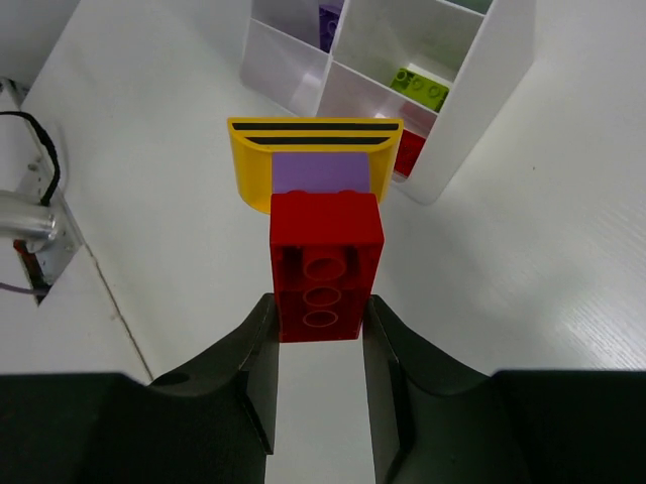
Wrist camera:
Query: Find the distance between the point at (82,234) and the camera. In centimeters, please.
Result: 54.6 centimeters.
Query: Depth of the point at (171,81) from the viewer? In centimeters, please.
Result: 49.5 centimeters.
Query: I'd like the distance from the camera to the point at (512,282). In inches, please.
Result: 11.3 inches.
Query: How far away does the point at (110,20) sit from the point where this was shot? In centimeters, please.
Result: 57.7 centimeters.
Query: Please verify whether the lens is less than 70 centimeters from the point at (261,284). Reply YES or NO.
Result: YES.
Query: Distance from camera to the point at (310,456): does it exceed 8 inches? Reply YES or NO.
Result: YES.
